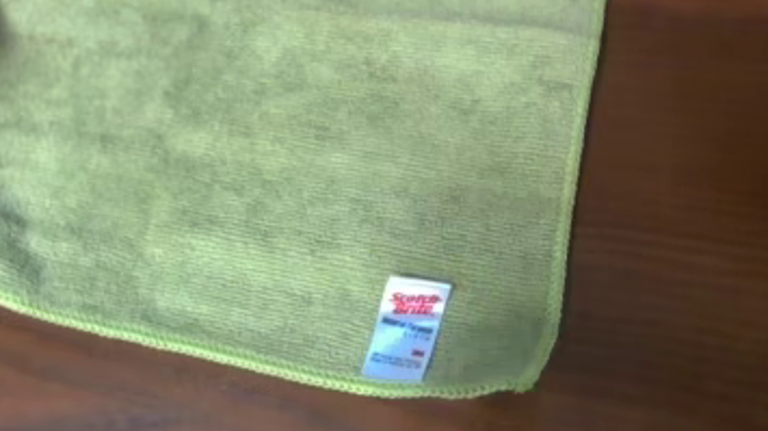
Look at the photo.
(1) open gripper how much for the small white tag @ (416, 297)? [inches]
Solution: Approximately 0.8 in.
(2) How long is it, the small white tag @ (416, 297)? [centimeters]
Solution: My estimate is 3.4 cm.
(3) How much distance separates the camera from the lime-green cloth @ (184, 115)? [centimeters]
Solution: Looks like 26.6 cm.
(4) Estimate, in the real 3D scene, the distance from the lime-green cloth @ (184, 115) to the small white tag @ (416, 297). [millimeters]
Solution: roughly 113 mm
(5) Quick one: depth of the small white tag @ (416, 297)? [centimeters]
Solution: 23.7 cm from the camera.
